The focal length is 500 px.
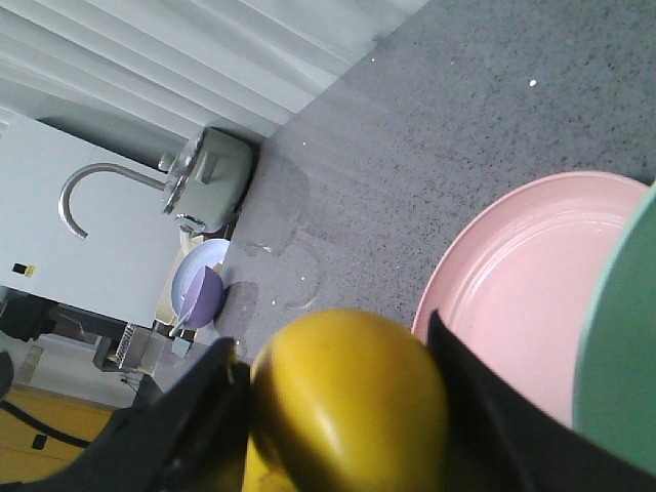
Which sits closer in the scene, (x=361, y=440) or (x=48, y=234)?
(x=361, y=440)

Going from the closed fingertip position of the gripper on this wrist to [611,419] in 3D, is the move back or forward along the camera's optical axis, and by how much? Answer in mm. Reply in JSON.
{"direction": "forward", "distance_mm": 37}

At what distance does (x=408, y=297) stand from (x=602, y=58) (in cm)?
22.1

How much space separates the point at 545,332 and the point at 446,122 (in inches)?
9.94

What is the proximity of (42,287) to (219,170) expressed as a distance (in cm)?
71.1

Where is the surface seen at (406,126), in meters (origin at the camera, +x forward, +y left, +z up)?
(0.551, -0.089, 0.117)

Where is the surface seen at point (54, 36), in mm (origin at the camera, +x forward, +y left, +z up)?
(879, 466, 341)

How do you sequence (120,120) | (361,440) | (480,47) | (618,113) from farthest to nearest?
1. (120,120)
2. (480,47)
3. (618,113)
4. (361,440)

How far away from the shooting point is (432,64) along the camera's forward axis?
555mm

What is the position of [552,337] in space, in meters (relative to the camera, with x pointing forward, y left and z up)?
(0.283, -0.127, -0.058)

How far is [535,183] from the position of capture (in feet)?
1.004

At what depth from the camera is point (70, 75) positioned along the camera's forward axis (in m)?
0.992

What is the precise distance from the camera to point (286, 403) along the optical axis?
0.275ft

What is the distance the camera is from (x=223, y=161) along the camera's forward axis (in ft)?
3.371

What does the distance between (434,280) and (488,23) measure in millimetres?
276

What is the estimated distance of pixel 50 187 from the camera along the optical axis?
4.419 feet

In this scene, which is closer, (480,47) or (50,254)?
(480,47)

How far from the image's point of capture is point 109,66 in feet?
3.031

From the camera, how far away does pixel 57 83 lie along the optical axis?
1.038 meters

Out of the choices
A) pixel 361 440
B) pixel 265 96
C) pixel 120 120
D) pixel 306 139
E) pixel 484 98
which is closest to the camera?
pixel 361 440

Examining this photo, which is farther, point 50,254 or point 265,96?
point 50,254

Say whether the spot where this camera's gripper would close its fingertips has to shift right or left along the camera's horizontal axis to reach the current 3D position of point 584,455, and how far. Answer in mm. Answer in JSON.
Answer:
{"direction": "right", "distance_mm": 30}

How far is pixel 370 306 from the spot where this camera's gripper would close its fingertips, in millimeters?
357

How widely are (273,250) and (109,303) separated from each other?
85.0cm

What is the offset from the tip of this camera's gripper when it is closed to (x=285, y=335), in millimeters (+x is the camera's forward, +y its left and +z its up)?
(-20, 10, 13)

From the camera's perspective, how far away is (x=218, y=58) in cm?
84.7

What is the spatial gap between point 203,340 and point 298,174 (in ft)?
1.206
